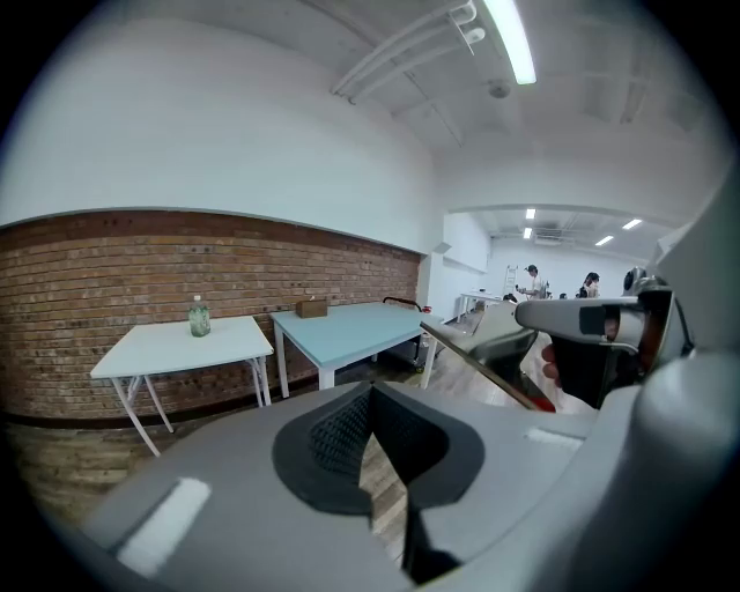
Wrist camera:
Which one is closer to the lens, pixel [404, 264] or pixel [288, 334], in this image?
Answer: pixel [288, 334]
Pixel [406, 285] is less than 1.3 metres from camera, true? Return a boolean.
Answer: false
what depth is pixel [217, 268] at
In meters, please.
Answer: 0.89
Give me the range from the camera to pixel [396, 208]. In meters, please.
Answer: 1.77
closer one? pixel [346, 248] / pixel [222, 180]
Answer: pixel [222, 180]
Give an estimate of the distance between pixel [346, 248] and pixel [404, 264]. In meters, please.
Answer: 0.96
